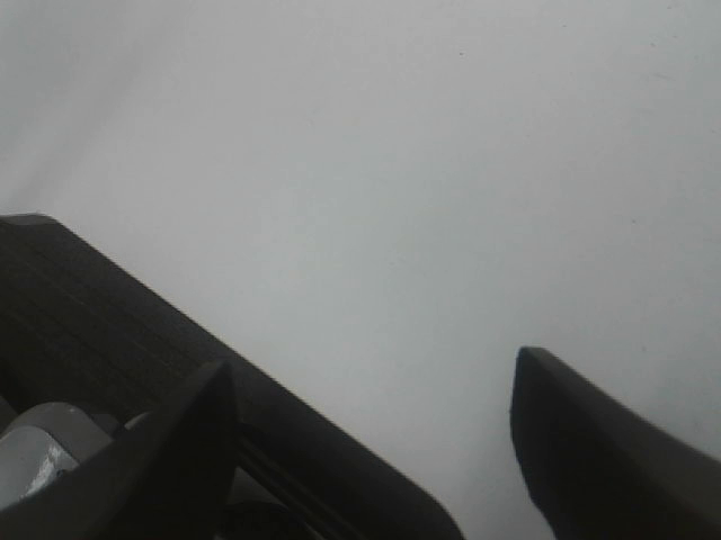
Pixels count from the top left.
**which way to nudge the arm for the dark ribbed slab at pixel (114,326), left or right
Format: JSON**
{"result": "left"}

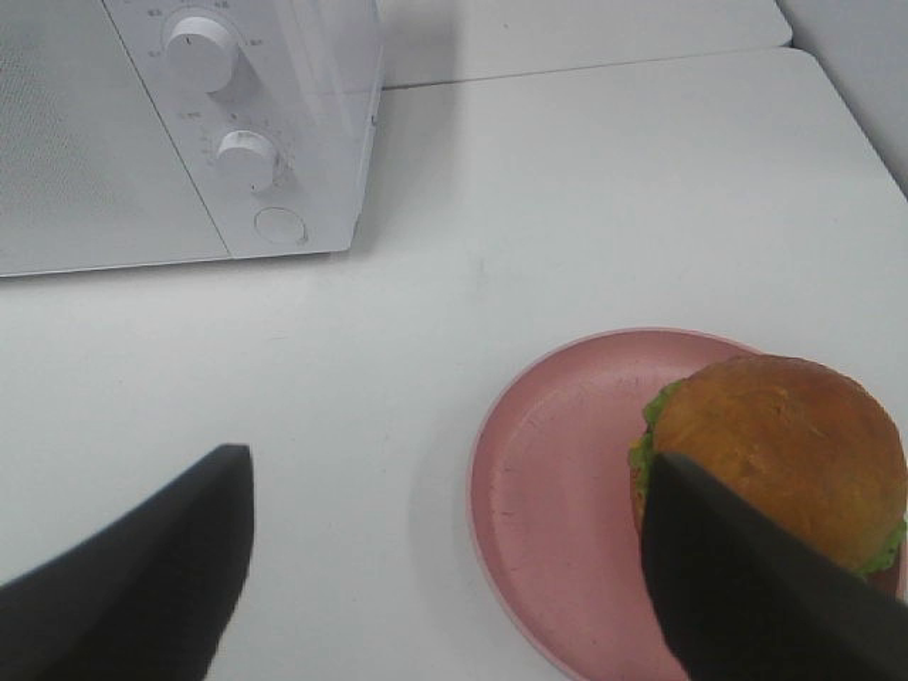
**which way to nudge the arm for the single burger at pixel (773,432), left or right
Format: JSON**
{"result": "right"}

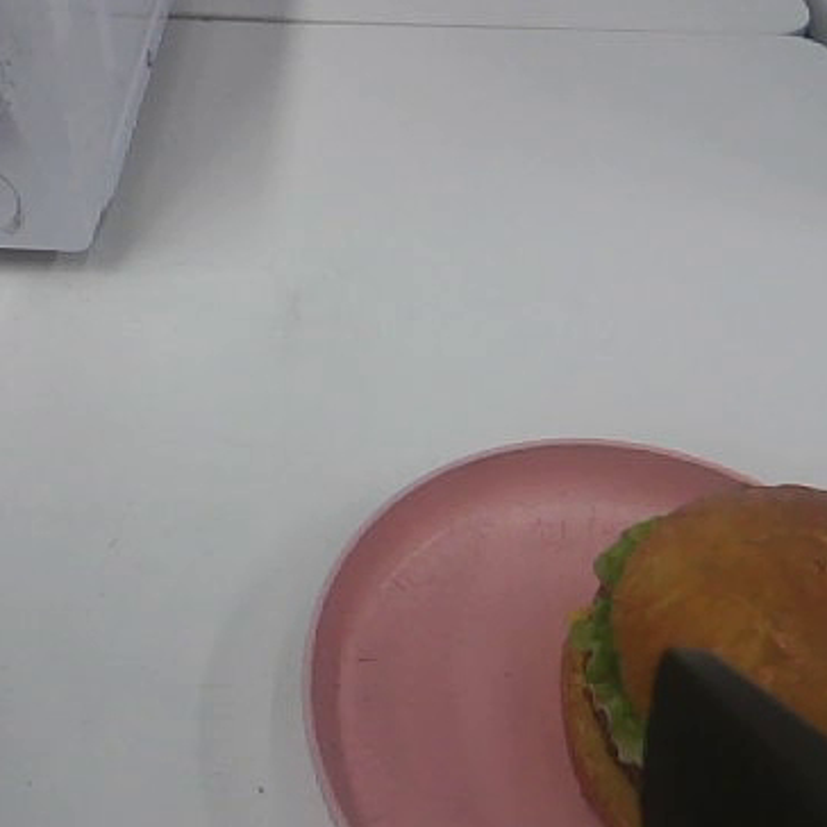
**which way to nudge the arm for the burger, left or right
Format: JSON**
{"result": "right"}

